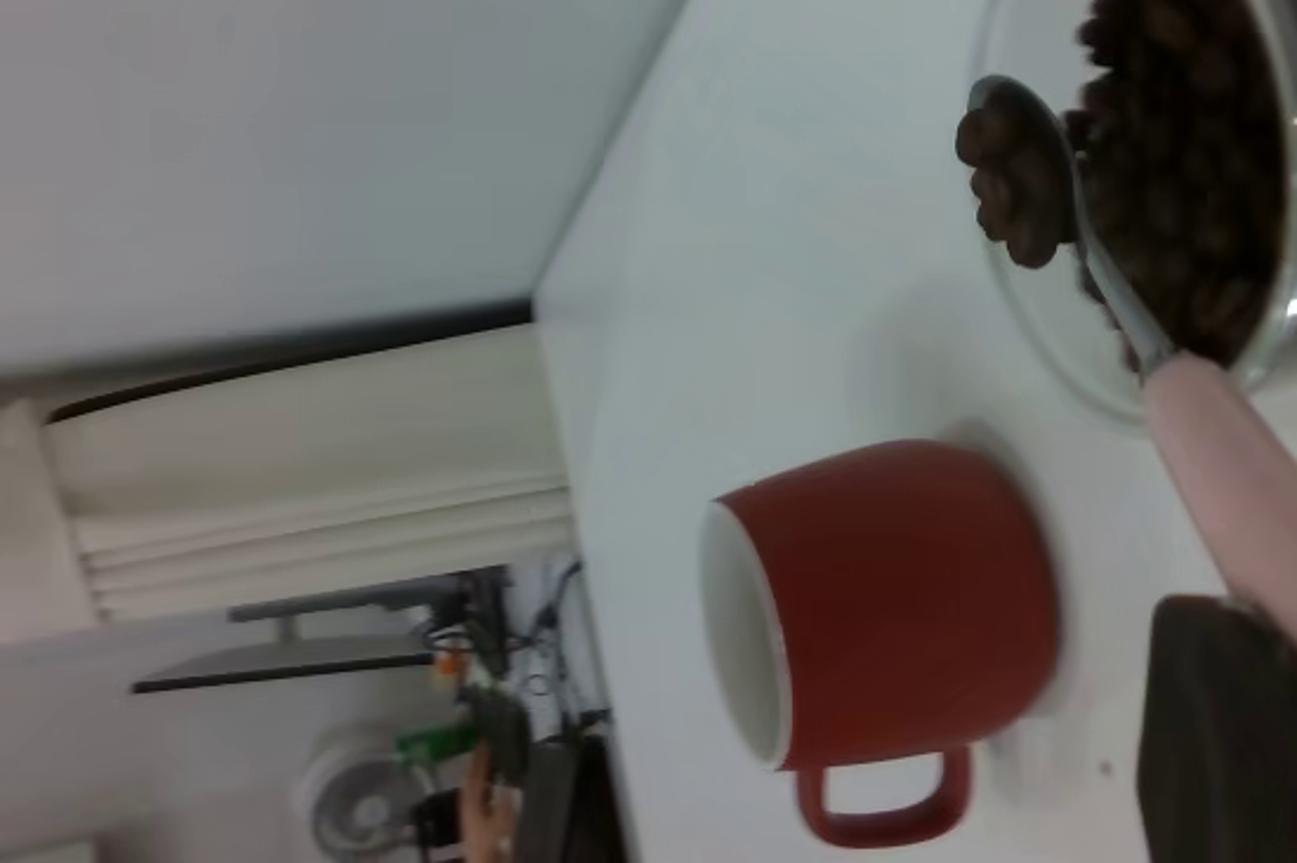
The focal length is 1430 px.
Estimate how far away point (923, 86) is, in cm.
43.8
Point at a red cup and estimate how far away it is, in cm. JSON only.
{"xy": [878, 578], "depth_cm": 38.4}
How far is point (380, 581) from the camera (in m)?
1.008
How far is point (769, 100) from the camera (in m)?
0.556
